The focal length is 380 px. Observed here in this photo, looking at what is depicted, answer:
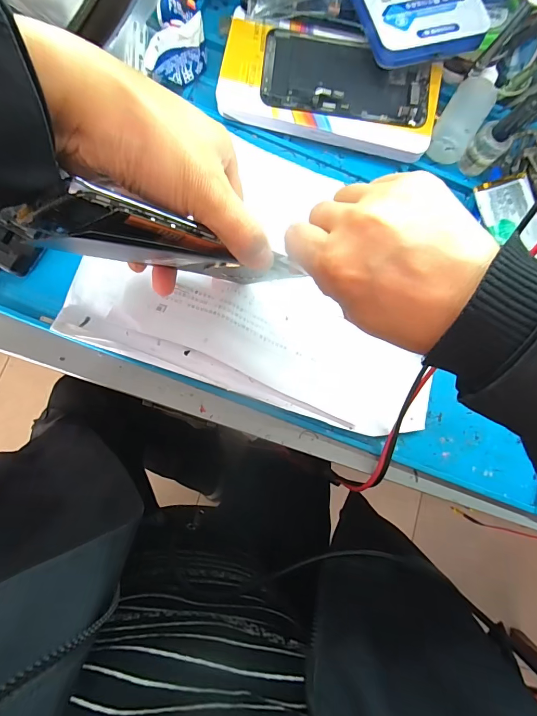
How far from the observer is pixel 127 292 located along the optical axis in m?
0.296

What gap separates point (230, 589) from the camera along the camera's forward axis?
341mm

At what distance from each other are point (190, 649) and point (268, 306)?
0.805 feet

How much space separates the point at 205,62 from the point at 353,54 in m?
0.129

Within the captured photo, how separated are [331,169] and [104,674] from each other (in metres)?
0.398

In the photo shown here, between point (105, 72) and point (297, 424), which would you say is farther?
point (297, 424)

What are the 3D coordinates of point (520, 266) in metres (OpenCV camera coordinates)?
(0.115, -0.042, 0.175)

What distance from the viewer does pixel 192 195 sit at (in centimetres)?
18.4

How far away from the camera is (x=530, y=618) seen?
99.9cm

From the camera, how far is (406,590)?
0.293 m

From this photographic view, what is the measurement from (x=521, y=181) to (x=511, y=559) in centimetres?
109.1

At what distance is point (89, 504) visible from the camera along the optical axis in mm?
292

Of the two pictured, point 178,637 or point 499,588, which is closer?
point 178,637

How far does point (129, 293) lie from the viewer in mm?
295

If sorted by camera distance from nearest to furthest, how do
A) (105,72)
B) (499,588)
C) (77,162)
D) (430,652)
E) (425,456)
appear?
(105,72) < (77,162) < (430,652) < (425,456) < (499,588)

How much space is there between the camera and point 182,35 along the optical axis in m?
0.304

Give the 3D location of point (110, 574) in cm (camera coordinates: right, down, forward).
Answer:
(-8.3, 11.3, 20.1)

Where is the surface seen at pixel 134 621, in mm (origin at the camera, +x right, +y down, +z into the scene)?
(-94, 185, 268)

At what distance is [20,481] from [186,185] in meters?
0.297

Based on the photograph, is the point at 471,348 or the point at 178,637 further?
the point at 178,637

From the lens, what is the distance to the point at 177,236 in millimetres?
198

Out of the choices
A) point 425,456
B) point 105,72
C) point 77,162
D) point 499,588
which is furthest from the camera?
point 499,588

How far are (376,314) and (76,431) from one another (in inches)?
15.83
